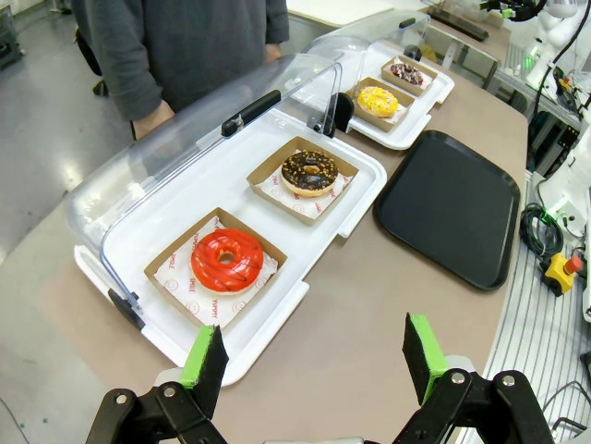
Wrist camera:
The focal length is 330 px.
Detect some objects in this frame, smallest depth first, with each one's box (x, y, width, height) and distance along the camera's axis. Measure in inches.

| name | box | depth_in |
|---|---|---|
| red frosted donut | [191, 228, 72, 65] | 17.2 |
| white tray with clear lid | [305, 10, 149, 140] | 20.6 |
| chocolate donut | [282, 151, 56, 46] | 21.3 |
| brown cardboard box | [247, 136, 111, 88] | 21.6 |
| white tray with clear lid | [66, 55, 320, 331] | 22.2 |
| black tray | [374, 130, 146, 160] | 23.3 |
| yellow donut | [357, 86, 41, 31] | 27.0 |
| brown cardboard box | [346, 77, 69, 55] | 29.2 |
| chocolate donut | [390, 62, 33, 24] | 30.9 |
| brown cardboard box | [381, 56, 57, 41] | 31.0 |
| black tray | [428, 8, 61, 34] | 51.8 |
| brown cardboard box | [484, 11, 20, 18] | 60.0 |

